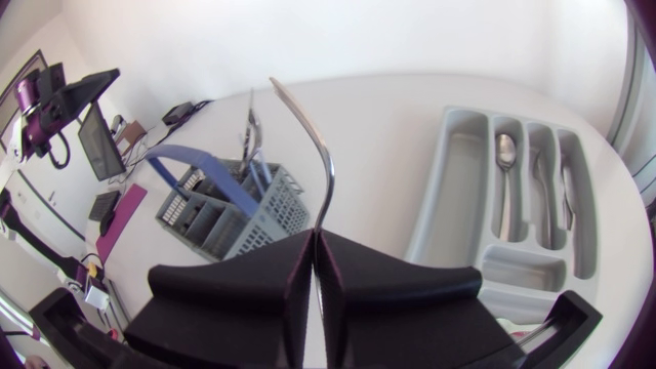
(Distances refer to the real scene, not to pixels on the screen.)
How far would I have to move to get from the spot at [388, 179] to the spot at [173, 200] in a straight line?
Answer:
~39.1 cm
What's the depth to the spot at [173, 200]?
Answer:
~37.7 cm
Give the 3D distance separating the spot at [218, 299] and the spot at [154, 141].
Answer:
~140.2 cm
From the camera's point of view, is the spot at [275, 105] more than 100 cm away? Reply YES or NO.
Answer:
NO
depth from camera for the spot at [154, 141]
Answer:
~108.1 cm
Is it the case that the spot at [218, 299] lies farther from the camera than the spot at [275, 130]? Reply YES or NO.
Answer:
NO
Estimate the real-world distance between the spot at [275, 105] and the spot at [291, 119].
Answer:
~14.7 cm
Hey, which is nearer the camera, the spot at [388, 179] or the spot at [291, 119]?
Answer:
the spot at [388, 179]
